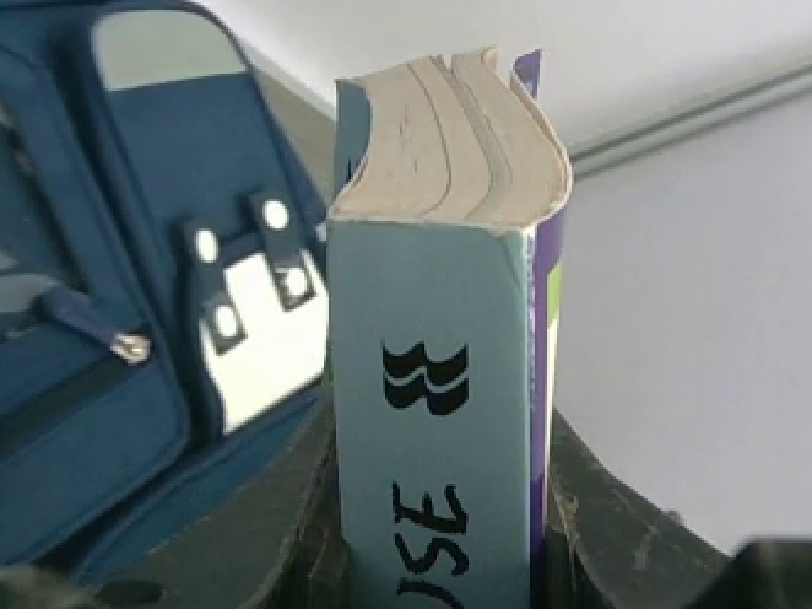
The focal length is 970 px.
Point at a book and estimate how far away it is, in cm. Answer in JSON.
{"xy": [452, 165], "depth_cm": 9.7}
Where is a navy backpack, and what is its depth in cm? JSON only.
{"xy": [1, 227], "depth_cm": 32.4}
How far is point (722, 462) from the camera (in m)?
0.890
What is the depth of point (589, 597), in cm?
7.1
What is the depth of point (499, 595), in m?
0.094
